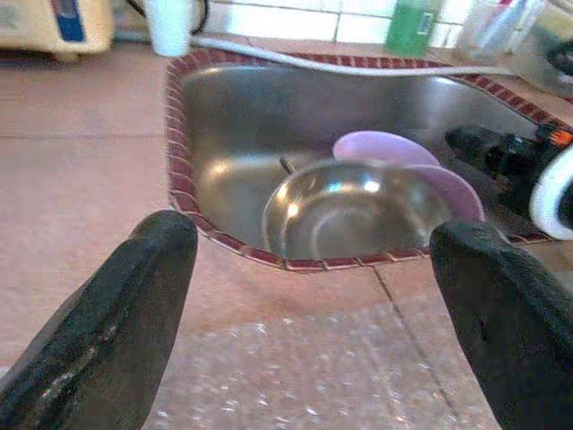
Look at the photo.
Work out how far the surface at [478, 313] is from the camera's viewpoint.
Somewhere near 7.8 centimeters.
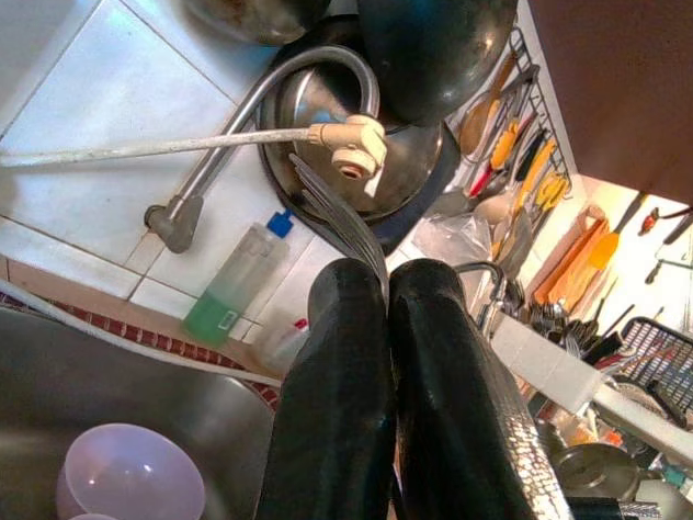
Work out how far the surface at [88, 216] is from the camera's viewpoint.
Somewhere near 47.1 centimeters.
